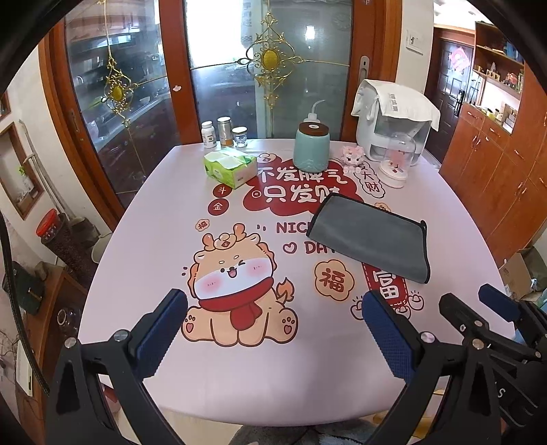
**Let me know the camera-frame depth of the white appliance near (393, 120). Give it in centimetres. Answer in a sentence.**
The white appliance near (393, 120) is at a depth of 55.2 cm.

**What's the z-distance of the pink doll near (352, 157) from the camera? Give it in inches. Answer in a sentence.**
From the lens, the pink doll near (352, 157) is about 23.3 in away.

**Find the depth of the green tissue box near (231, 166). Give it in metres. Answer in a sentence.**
From the viewpoint of this photo, the green tissue box near (231, 166) is 0.540 m away.

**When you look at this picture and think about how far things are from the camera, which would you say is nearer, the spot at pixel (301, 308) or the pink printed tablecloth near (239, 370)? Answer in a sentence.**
Looking at the spot at pixel (301, 308) and the pink printed tablecloth near (239, 370), what sits nearer the lens is the pink printed tablecloth near (239, 370).

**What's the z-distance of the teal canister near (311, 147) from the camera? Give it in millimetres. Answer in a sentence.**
From where the picture was taken, the teal canister near (311, 147) is about 558 mm away.

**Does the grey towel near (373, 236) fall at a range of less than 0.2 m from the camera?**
No

